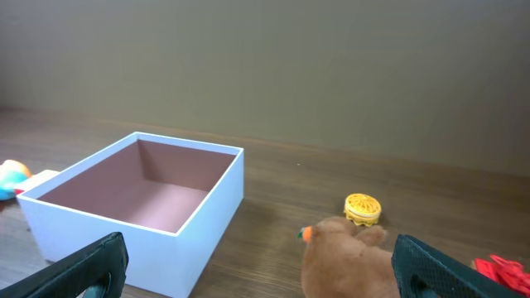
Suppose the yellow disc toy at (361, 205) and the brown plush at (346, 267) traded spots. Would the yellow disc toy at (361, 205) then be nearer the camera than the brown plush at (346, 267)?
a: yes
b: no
a: yes

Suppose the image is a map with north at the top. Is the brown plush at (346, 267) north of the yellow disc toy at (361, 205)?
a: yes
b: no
b: no

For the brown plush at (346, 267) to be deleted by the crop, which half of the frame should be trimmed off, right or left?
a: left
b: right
b: right

